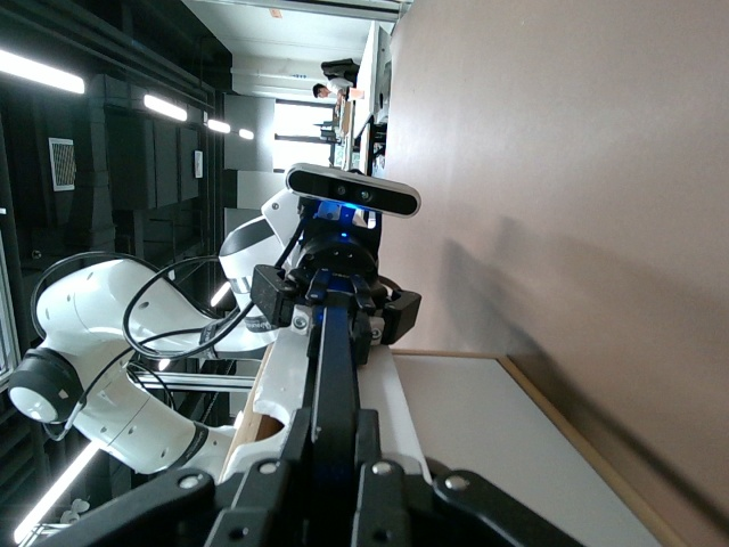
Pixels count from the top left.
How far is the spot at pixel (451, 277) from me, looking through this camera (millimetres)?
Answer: The depth is 575 mm.
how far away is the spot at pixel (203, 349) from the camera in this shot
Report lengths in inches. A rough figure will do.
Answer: 19 in.
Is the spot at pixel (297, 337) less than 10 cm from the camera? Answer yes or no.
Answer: no
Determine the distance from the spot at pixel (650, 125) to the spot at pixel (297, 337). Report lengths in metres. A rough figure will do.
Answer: That's roughly 0.23 m.
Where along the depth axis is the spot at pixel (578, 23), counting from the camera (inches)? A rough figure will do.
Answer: About 12 in.
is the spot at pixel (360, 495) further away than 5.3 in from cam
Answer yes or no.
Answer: no
